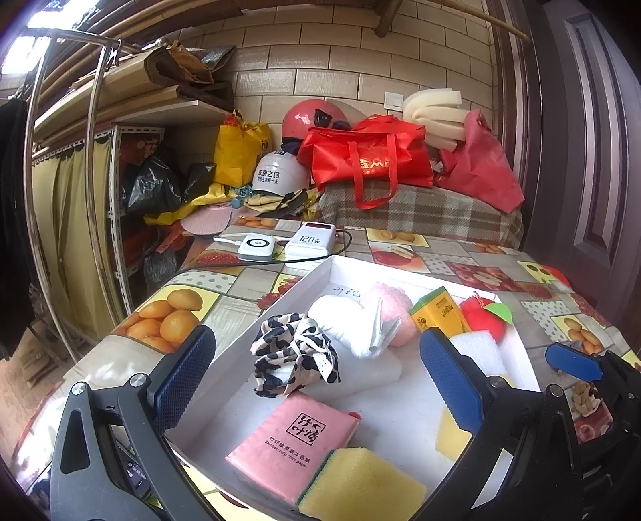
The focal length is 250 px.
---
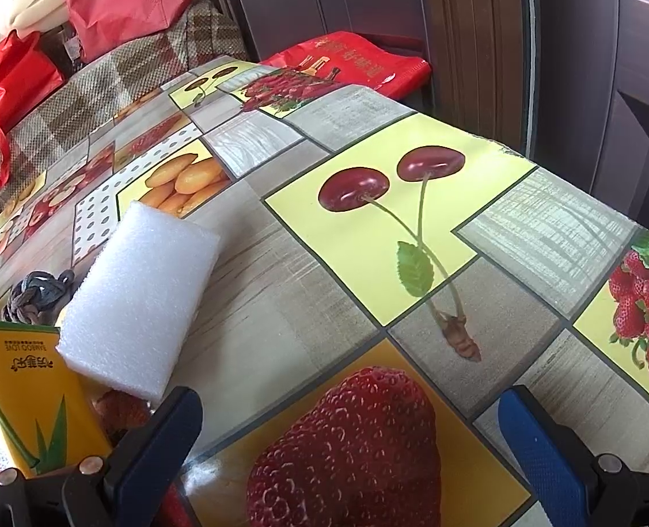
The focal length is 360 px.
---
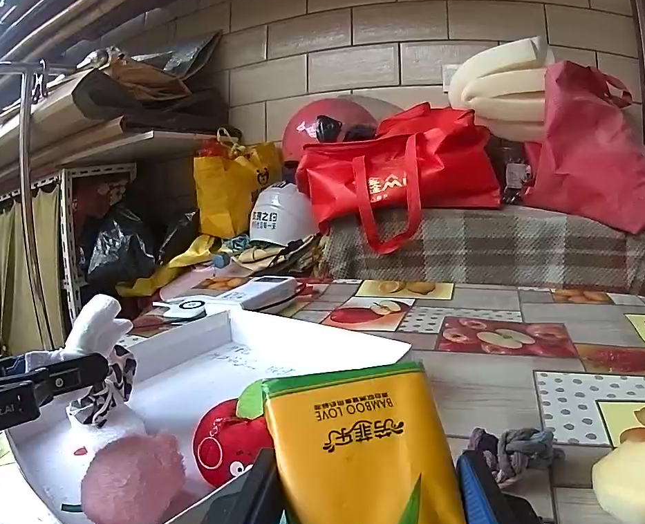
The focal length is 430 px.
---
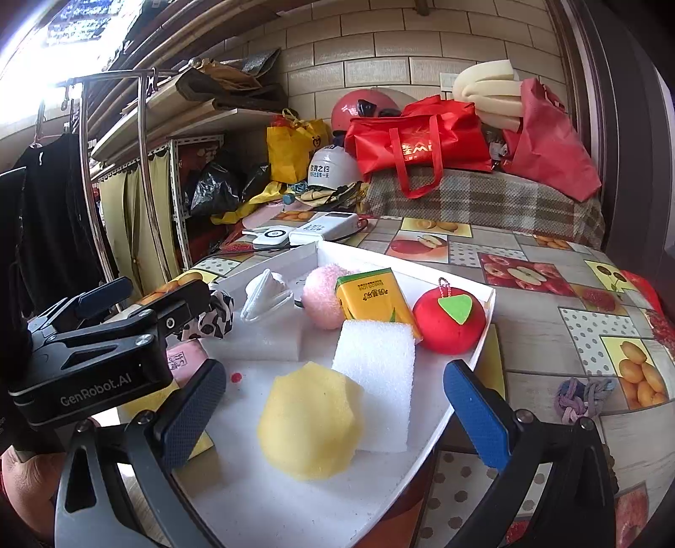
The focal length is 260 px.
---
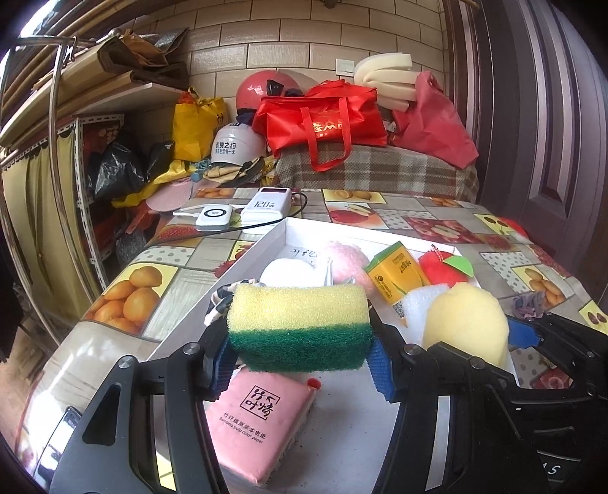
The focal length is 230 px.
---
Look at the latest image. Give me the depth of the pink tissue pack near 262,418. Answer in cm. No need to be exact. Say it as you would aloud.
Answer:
Ten centimetres
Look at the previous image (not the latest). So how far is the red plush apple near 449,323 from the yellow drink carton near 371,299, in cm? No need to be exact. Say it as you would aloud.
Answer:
Seven centimetres
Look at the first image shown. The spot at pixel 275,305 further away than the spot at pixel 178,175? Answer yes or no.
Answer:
No
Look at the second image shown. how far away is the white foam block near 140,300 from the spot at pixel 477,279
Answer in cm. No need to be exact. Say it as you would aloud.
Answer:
Fourteen centimetres
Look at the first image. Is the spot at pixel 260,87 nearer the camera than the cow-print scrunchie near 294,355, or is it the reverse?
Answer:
The cow-print scrunchie near 294,355
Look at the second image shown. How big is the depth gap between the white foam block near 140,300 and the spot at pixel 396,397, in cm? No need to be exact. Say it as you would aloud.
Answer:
Two centimetres
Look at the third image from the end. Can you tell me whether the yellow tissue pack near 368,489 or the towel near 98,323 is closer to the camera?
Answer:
The yellow tissue pack
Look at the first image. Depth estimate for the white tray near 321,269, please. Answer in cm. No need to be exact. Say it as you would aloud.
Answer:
Thirty-two centimetres
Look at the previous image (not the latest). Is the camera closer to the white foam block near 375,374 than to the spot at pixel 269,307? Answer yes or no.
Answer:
Yes
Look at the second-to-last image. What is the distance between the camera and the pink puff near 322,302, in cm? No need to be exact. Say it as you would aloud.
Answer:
Twenty-four centimetres
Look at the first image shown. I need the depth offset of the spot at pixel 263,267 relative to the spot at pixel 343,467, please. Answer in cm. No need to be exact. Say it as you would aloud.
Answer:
Twenty-nine centimetres
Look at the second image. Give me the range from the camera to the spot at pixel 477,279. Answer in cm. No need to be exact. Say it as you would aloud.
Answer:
Fourteen centimetres
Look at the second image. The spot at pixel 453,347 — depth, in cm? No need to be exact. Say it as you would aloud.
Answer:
Twelve centimetres
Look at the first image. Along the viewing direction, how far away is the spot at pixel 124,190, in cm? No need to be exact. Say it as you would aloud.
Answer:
Sixty-seven centimetres
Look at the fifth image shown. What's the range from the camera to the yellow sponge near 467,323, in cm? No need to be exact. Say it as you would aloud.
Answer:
Ten centimetres
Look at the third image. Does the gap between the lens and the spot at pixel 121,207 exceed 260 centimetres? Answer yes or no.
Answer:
No
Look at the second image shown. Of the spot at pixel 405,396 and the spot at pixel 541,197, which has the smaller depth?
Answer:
The spot at pixel 405,396
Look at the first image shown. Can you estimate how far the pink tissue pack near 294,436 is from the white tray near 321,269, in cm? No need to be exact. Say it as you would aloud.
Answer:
Twenty-two centimetres
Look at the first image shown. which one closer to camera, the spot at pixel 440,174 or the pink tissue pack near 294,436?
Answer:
The pink tissue pack near 294,436
